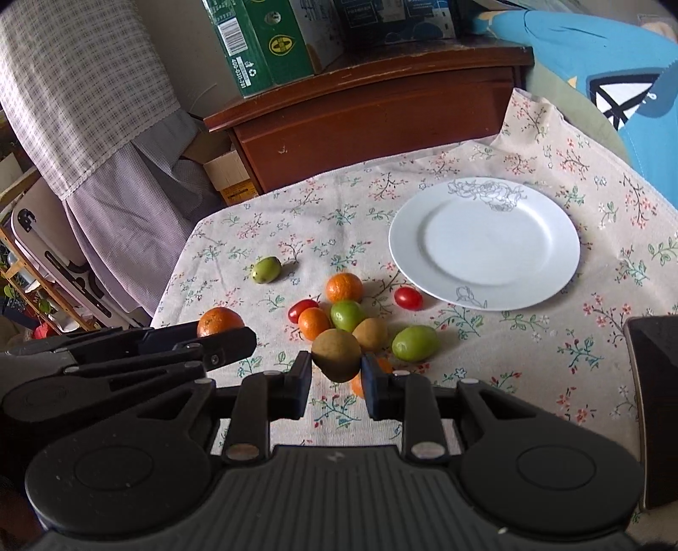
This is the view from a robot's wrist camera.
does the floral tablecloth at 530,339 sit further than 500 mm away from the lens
no
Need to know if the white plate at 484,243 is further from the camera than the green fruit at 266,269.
no
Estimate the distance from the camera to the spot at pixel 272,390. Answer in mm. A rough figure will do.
97 mm
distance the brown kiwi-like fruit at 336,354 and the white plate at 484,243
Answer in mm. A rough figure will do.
230 mm
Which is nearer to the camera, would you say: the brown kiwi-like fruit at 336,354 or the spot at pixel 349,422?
the brown kiwi-like fruit at 336,354
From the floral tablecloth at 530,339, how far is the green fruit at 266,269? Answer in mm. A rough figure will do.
272 mm
